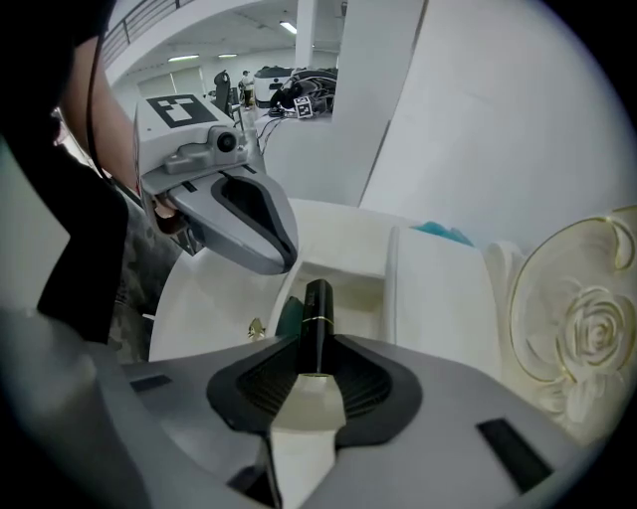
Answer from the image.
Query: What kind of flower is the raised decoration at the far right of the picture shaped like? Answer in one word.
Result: Rose
Query: For this photo, is the point near <340, 283> or pixel <263, 363> closer to the camera?
Result: pixel <263, 363>
Query: Is the black tube near <317, 307> at less than 6.6 inches from the camera? True or false?
Result: true
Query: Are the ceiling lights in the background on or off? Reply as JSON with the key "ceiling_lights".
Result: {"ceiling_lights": "on"}
Query: 4 inches — is pixel <391, 245> closer than that to the camera? True or false?
Result: false
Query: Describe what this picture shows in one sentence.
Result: A fisheye view from a gripper holding a slim black item with a gold band over a white compartmented surface, with a second gripper carrying a camera and a black-and-white marker nearby and a bright room behind.
Query: Is pixel <249, 369> farther from the camera than pixel <218, 174>, or is it the other way around?
Result: pixel <218, 174>
